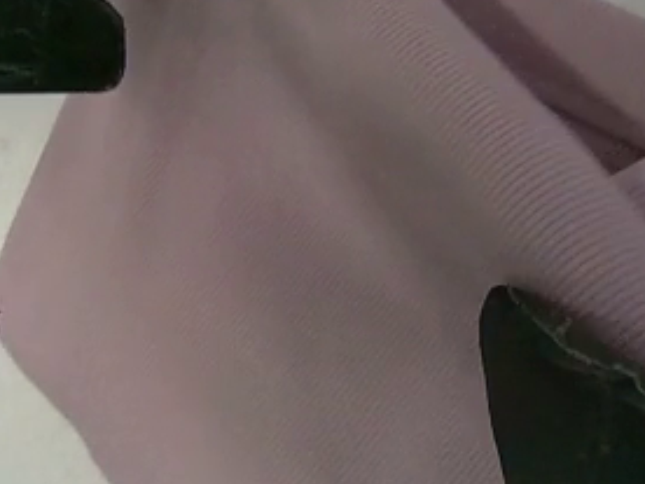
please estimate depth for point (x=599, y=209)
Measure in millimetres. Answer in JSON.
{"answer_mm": 158}
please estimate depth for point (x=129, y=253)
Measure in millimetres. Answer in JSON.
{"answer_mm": 256}
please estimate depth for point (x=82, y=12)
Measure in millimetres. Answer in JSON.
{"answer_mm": 143}
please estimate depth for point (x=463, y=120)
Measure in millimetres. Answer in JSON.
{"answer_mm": 174}
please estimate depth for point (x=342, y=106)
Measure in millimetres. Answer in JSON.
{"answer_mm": 199}
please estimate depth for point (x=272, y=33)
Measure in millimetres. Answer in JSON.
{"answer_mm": 214}
